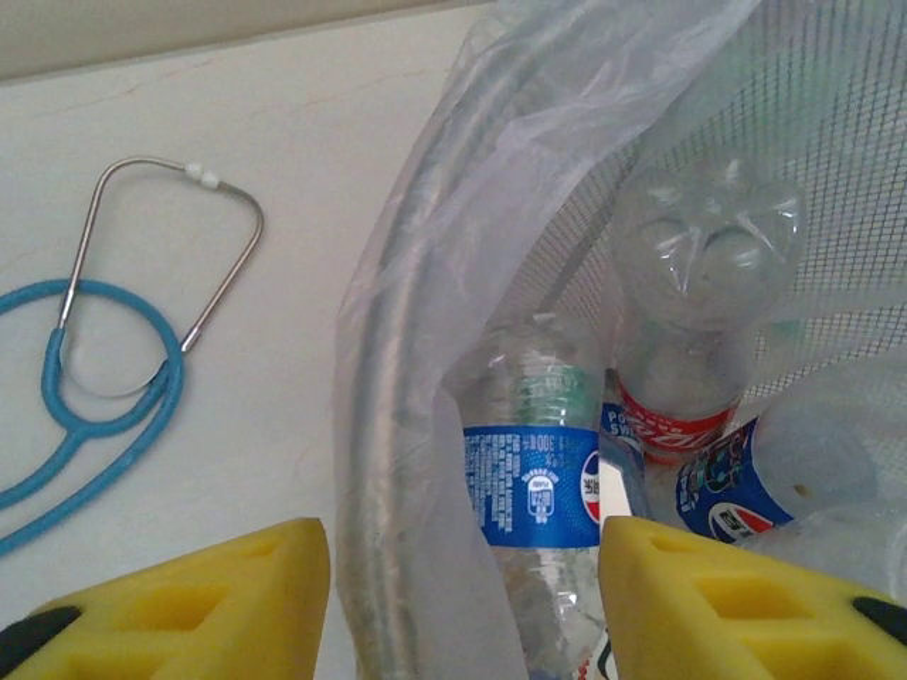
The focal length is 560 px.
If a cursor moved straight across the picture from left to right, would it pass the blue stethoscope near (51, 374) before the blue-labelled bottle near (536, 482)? Yes.
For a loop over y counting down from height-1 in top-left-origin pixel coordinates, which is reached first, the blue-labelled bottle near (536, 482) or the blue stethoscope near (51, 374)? The blue-labelled bottle.
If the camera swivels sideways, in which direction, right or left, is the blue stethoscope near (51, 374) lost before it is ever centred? Right.
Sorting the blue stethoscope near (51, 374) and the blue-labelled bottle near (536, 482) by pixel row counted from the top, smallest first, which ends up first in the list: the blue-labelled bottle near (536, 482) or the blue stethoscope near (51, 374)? The blue stethoscope.
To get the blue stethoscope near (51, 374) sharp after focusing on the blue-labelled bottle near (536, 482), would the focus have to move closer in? No.
